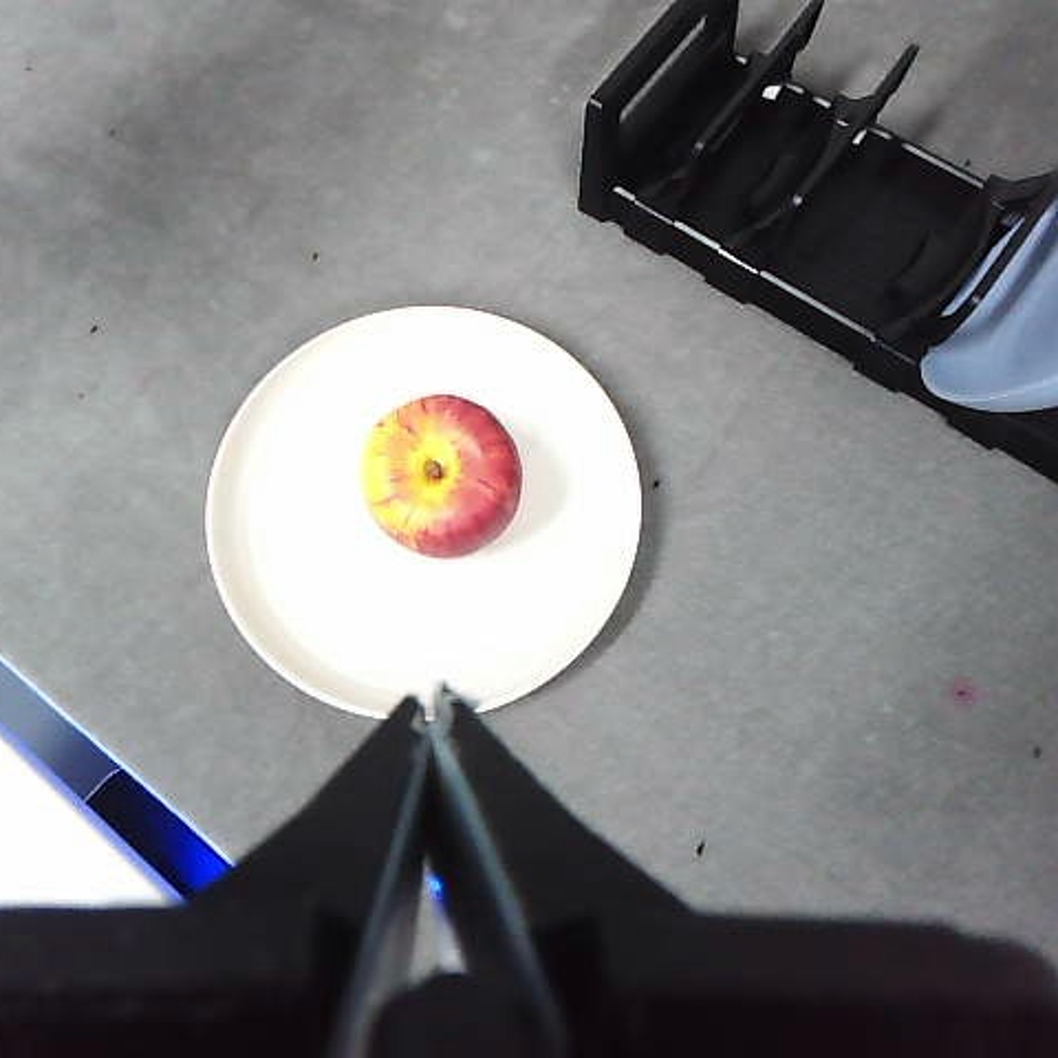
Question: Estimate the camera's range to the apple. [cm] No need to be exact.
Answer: 42

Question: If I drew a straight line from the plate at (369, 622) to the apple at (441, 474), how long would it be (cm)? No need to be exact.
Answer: 8

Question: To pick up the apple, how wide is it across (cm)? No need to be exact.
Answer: 7

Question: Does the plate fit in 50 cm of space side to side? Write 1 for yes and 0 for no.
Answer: 1

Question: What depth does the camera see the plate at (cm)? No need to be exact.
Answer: 45

